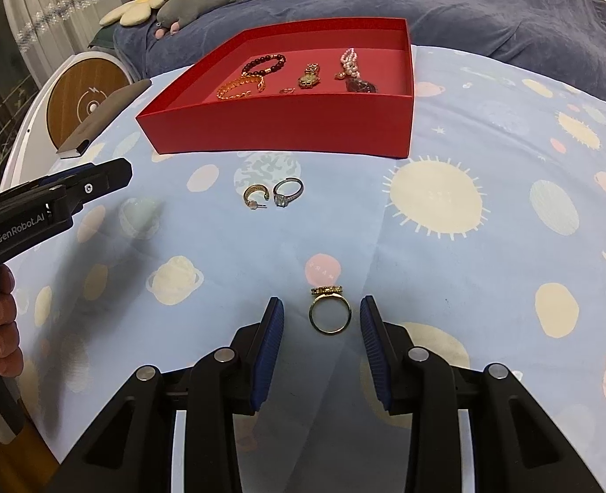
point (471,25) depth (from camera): 44 cm
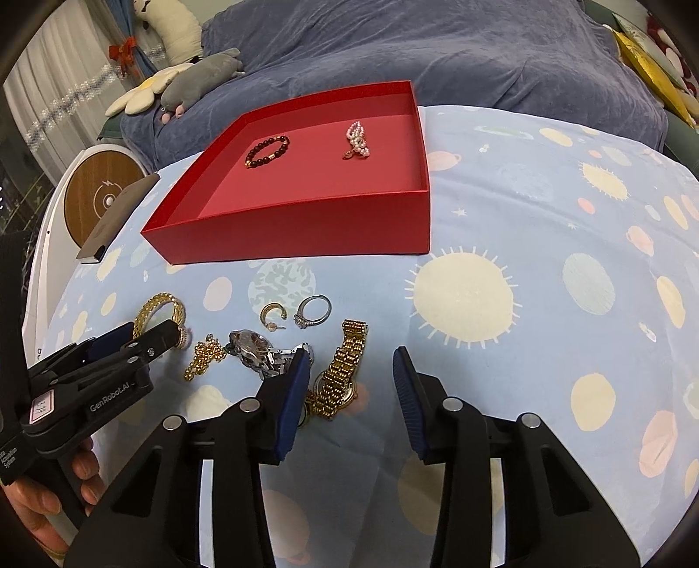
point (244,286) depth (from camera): 19 cm
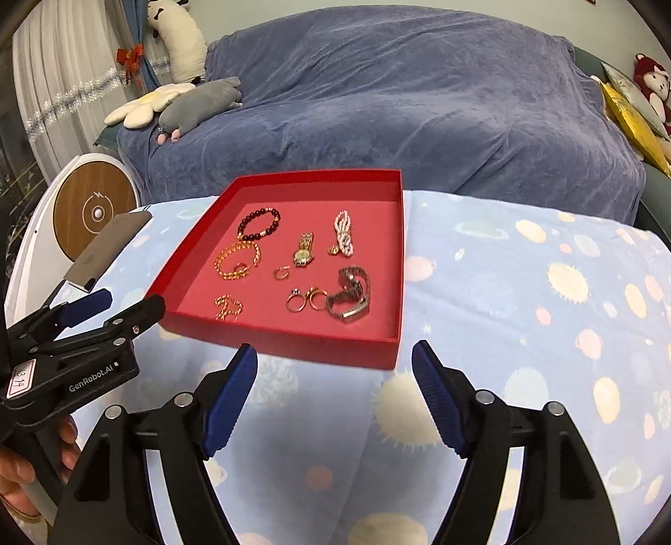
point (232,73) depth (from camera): 108 cm
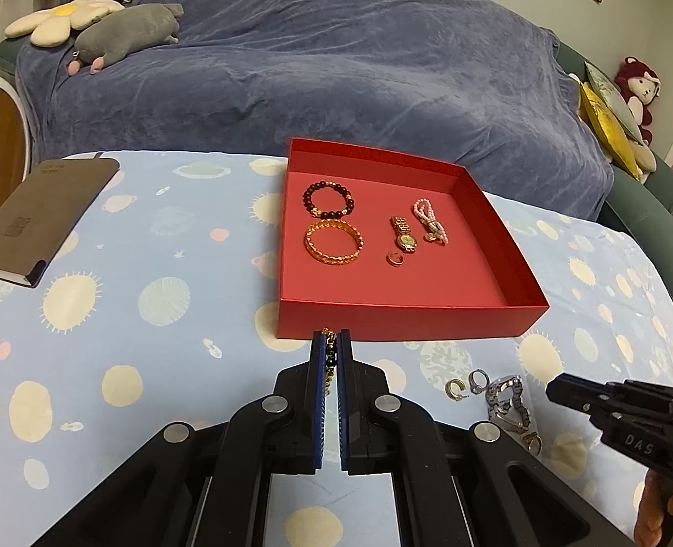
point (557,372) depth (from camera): 26 cm
